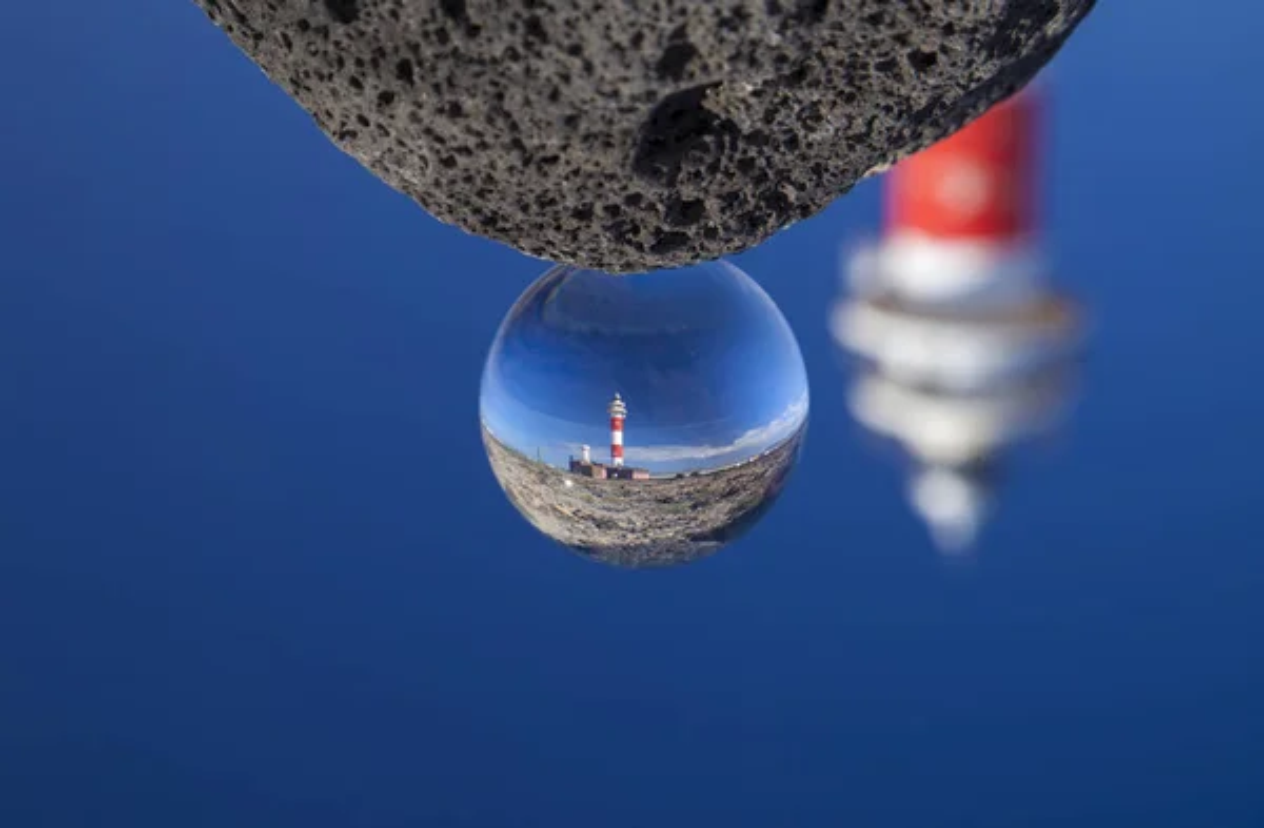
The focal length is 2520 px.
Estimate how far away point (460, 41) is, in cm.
56.0
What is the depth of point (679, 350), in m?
0.624
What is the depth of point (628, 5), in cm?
55.1
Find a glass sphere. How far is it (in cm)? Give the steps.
Location: (645, 409)
Edge pixels: (485, 426), (805, 392)
Size in the image = √((805 − 485)² + (426 − 392)²) = 322 px
Real size ≈ 8.0 cm
Depth = focal length × real size ÷ size in the image = 2520 × 8.0 ÷ 322 = 62.6 cm
